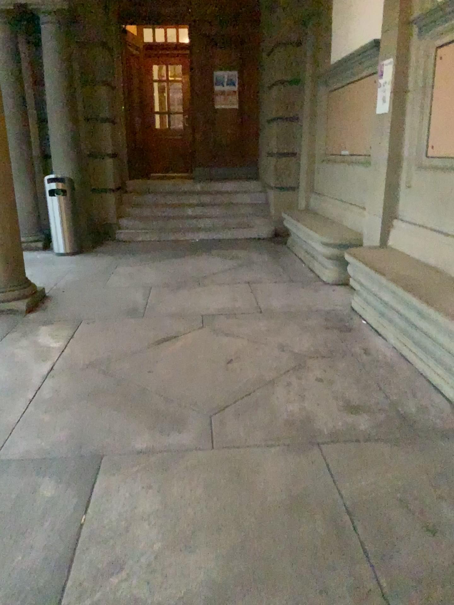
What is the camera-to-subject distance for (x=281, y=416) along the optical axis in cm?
255

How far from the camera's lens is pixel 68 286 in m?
4.85

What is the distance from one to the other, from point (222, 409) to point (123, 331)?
1.38 meters

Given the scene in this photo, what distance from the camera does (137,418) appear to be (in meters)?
2.56

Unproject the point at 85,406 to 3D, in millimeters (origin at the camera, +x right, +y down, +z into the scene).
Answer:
(-751, 590, 2682)

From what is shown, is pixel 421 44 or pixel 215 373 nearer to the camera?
pixel 215 373

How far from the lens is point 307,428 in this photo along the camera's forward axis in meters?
2.44

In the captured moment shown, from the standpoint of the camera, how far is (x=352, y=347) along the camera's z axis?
11.1 ft

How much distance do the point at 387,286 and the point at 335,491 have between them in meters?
1.68

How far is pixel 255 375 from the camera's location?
3.01 m

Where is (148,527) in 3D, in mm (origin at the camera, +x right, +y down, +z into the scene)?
(-278, 835, 1815)

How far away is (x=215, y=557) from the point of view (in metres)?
1.67

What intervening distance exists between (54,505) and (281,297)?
2.87m

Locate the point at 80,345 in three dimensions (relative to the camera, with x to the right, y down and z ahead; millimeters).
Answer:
(-1015, 343, 3506)

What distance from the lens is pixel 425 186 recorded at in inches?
150

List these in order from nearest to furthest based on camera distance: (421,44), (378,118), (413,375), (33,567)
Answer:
(33,567)
(413,375)
(421,44)
(378,118)

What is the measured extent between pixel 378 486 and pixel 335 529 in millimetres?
322

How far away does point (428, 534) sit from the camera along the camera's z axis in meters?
1.77

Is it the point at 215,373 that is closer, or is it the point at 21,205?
the point at 215,373

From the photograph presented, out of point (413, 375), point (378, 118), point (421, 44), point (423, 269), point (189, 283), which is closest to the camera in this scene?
point (413, 375)

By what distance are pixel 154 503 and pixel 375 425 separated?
1.14 metres

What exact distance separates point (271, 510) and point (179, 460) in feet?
1.64
